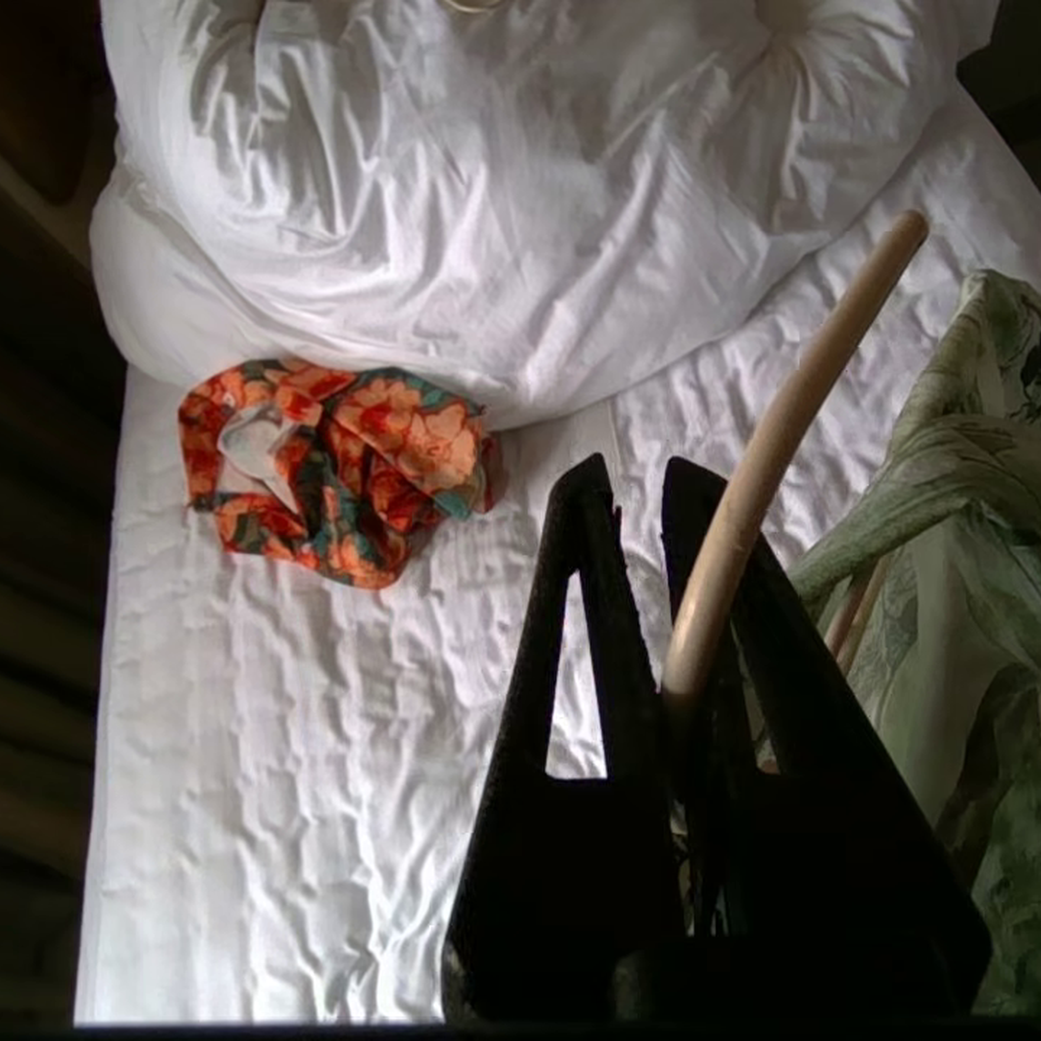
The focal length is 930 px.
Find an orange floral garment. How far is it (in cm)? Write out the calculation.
Pixel: (385, 446)
Endpoints: (325, 574), (342, 372)
Apparent size = sqrt((342 - 325)^2 + (574 - 372)^2) = 203 px
Real size ≈ 22.4 cm
Distance from the camera = focal length * real size / apparent size = 930 * 22.4 / 203 = 102.6 cm
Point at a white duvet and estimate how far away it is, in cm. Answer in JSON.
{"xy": [301, 699], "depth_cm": 98.6}
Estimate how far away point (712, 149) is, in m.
0.89
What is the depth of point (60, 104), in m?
1.41
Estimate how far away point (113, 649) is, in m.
1.13
